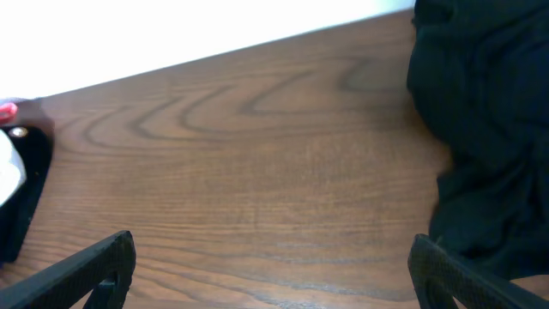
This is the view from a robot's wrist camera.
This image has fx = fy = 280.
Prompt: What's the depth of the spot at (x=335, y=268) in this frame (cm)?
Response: Approximately 29cm

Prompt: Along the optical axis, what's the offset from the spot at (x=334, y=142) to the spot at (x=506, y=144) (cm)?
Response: Approximately -9cm

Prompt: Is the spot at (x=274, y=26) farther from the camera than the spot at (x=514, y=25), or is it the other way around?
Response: The spot at (x=274, y=26)

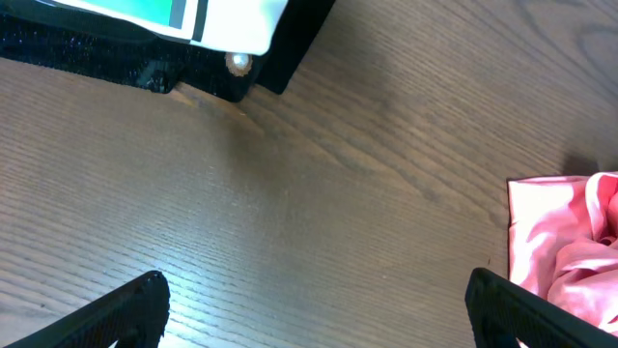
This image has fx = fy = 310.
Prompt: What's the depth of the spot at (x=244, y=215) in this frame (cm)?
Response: Approximately 26cm

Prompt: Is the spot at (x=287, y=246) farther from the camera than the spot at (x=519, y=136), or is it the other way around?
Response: The spot at (x=519, y=136)

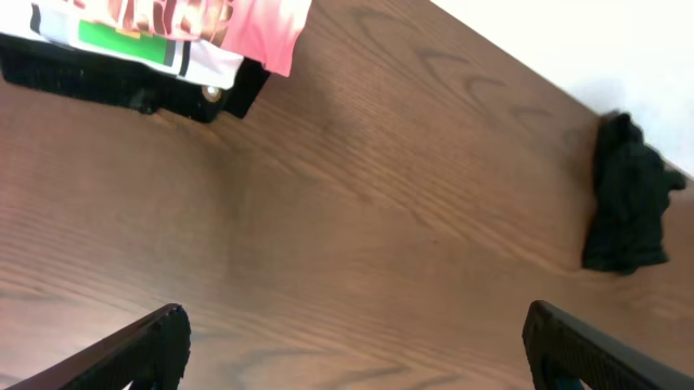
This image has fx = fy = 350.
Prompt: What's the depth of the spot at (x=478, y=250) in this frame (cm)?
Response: Approximately 51cm

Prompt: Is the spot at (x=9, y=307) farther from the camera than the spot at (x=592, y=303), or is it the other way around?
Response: The spot at (x=592, y=303)

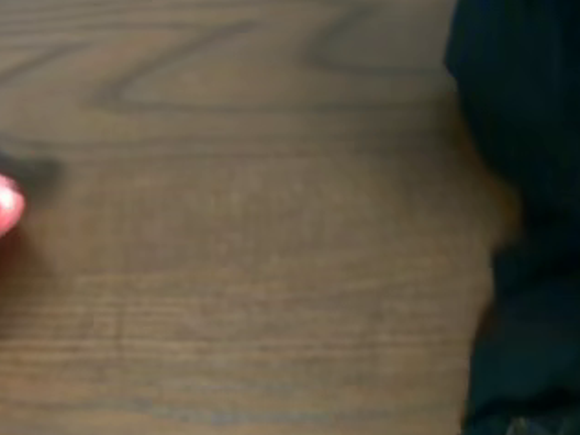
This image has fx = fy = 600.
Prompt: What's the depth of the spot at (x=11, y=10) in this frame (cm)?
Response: Approximately 41cm

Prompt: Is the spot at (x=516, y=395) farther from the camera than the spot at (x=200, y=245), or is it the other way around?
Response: The spot at (x=200, y=245)

